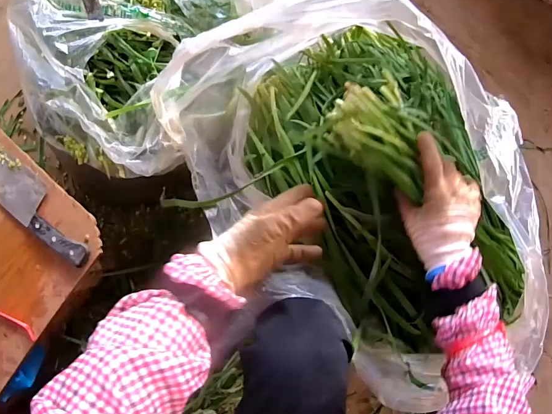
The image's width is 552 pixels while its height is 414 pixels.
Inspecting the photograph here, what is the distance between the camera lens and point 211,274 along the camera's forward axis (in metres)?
0.34

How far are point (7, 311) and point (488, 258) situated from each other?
26.15 inches

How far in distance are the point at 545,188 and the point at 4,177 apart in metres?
1.20

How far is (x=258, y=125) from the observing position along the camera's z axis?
510mm

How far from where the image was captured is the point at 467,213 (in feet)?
1.32

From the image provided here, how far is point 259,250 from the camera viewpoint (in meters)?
0.36

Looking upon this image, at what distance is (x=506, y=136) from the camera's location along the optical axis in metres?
0.44

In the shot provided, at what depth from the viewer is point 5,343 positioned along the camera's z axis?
1.360 ft

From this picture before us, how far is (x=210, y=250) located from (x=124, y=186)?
1.424 ft

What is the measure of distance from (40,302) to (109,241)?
0.992ft

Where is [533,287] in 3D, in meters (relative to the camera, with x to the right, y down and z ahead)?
(0.344, 0.118, 0.413)

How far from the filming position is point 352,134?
0.41m

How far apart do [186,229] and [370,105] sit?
0.48 meters

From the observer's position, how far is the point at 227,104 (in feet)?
1.71

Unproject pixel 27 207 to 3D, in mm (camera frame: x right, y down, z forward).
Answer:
(-334, 10, 435)

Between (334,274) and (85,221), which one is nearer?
(85,221)

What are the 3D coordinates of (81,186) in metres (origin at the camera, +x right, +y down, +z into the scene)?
(-0.408, -0.034, 0.724)

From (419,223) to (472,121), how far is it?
14.0cm

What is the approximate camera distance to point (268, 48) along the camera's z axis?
425 mm
